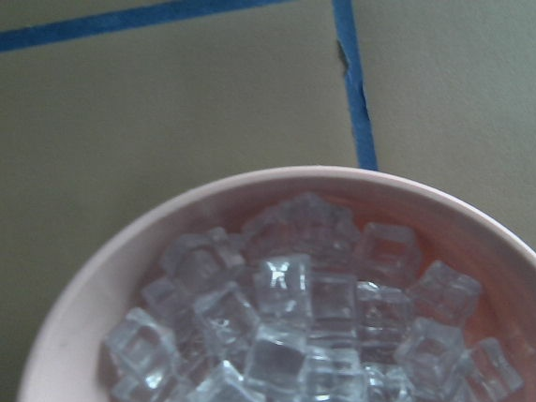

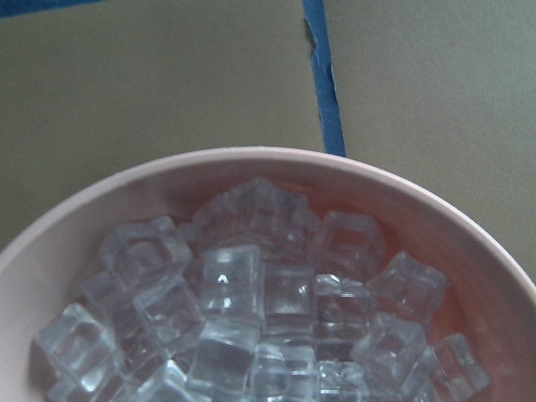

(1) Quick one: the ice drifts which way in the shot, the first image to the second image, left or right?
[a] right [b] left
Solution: [b] left
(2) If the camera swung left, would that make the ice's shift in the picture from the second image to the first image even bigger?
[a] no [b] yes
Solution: [b] yes
